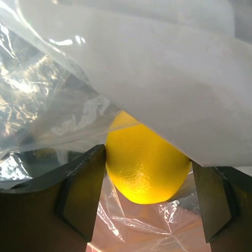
lateral move to align with the lemon at (144, 173) - left by 0.3 centimetres
